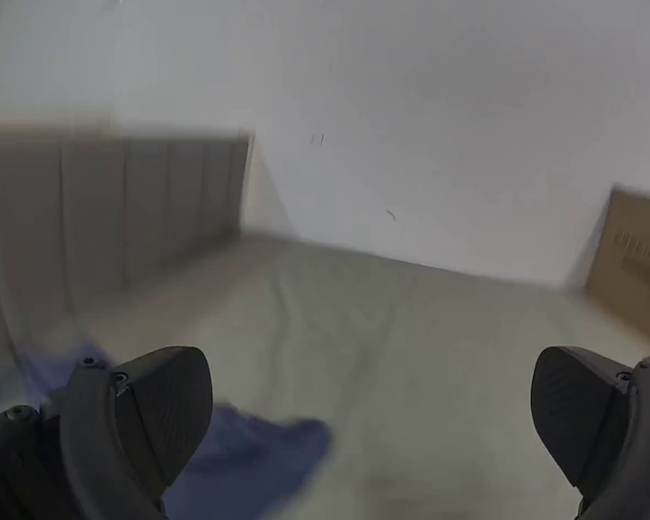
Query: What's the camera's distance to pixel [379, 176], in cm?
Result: approx. 110.2 cm
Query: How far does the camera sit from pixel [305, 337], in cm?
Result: approx. 68.6 cm
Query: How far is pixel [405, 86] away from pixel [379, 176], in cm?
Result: approx. 34.5 cm
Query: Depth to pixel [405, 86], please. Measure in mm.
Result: approx. 975 mm
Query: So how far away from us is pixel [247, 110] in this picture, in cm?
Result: approx. 112.5 cm
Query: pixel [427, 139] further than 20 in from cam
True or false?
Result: true
